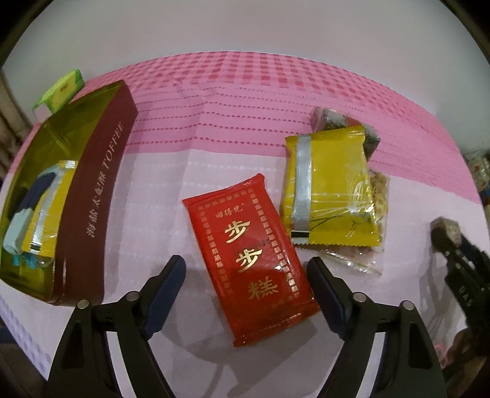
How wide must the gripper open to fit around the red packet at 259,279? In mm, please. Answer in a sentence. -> Edge to edge, the red packet at 259,279 spans 52 mm.
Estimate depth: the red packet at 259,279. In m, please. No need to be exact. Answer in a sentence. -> Looking through the camera, the red packet at 259,279 is about 0.10 m away.
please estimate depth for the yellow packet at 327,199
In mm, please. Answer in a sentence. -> Seen from the camera, the yellow packet at 327,199 lies at a depth of 116 mm.
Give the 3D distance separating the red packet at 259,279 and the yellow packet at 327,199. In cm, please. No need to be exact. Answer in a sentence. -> Measured point to point, the red packet at 259,279 and the yellow packet at 327,199 are 7 cm apart.
